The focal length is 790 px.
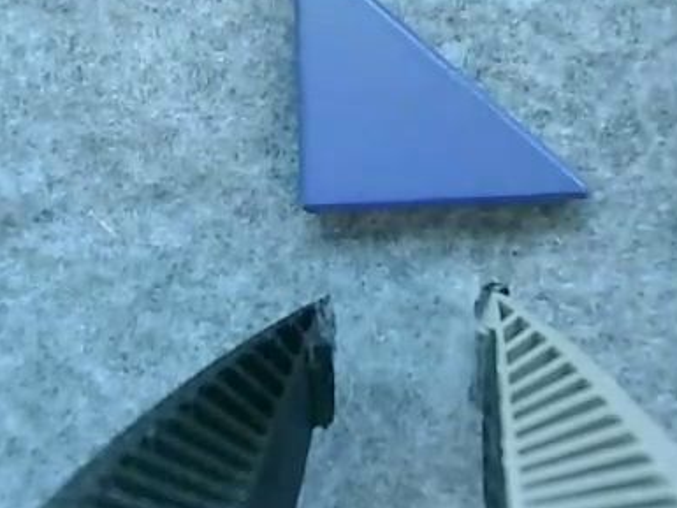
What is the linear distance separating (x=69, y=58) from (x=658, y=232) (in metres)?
0.108

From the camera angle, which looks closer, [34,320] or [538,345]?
[538,345]

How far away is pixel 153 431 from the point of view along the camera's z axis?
0.322ft

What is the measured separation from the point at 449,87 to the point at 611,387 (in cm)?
5.3

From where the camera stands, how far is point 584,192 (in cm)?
12.4

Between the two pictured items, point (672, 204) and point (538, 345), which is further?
point (672, 204)

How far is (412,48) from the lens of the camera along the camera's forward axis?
0.410 ft

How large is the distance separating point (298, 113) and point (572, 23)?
0.163ft

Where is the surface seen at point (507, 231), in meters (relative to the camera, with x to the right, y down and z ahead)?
(0.029, -0.004, 0.134)

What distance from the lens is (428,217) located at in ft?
0.445

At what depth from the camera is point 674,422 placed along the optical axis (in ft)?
0.425

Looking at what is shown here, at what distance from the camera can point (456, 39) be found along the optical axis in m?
0.136

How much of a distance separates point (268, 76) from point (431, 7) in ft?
0.103

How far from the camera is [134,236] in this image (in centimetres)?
14.2

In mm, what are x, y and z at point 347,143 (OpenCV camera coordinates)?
(1, -18, 125)

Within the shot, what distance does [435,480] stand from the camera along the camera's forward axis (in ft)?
0.438

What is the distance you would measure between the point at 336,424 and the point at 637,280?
5.6 cm

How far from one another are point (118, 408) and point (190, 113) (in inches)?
2.09

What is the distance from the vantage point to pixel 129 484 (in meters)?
0.091

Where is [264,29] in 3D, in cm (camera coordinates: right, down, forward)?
(-1.3, -4.0, 14.0)
